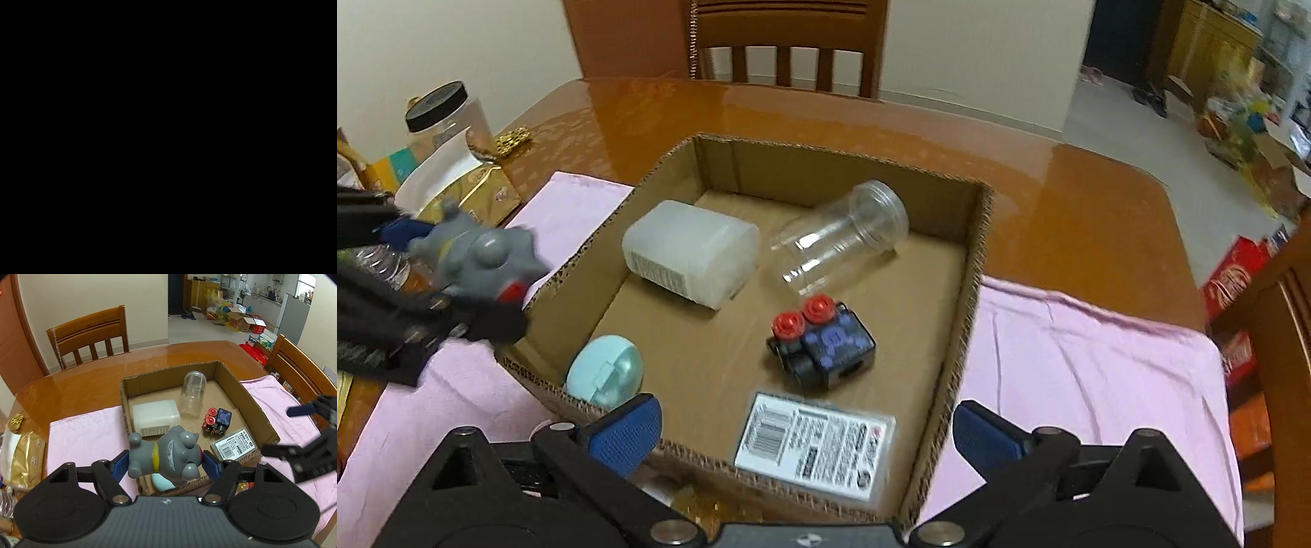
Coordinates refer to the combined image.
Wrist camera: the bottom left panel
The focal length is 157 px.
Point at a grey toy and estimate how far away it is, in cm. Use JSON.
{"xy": [166, 453], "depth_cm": 12.3}
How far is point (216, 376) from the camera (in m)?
0.390
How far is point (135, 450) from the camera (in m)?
0.128
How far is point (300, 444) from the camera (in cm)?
29.0
